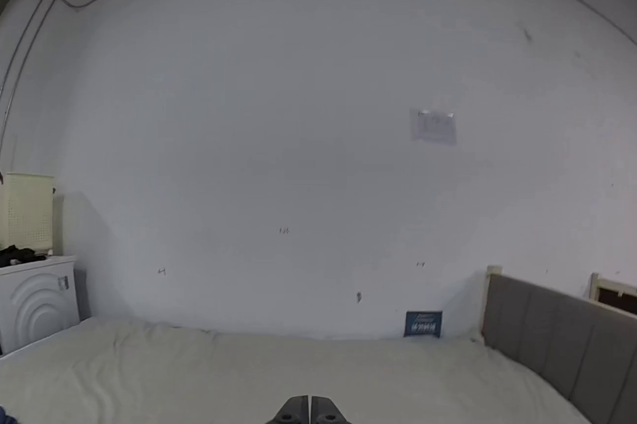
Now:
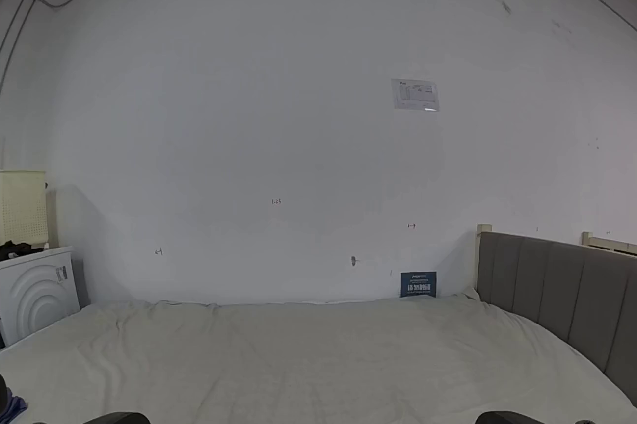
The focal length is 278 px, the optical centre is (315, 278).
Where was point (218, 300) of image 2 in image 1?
[220, 326]
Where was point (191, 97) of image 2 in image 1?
[203, 121]
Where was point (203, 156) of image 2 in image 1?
[213, 182]
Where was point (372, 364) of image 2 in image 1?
[360, 415]
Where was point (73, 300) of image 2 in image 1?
[73, 311]
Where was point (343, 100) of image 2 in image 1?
[355, 130]
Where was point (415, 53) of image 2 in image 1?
[431, 81]
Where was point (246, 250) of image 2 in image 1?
[250, 280]
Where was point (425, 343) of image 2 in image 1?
[419, 394]
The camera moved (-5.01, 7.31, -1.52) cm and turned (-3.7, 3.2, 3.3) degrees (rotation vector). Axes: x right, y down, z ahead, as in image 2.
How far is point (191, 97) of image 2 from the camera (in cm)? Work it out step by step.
Same point in image 1: (203, 121)
Lens distortion: too large to triangulate
Depth by eye: about 110.8 cm
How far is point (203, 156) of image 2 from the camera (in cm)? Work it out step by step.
Same point in image 1: (213, 182)
Lens distortion: too large to triangulate
Depth by eye: about 117.4 cm
